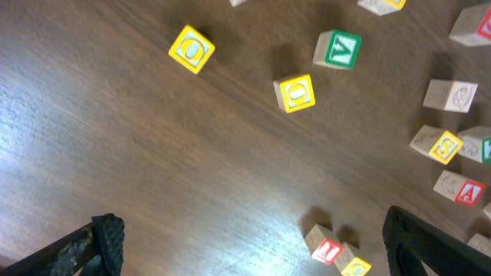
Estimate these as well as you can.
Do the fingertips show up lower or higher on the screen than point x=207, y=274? Higher.
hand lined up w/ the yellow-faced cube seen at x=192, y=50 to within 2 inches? Nope.
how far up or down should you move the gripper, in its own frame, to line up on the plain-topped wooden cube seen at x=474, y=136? Down 5.5 centimetres.
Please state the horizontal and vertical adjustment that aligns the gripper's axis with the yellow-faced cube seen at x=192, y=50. Left 4.7 centimetres, then up 4.5 centimetres.
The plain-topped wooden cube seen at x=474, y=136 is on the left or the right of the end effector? Right.
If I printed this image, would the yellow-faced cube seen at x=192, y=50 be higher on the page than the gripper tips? Yep.
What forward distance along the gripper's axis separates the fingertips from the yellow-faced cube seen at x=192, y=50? 16.0 centimetres.
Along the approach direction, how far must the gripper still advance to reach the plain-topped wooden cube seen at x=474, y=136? 19.3 centimetres.
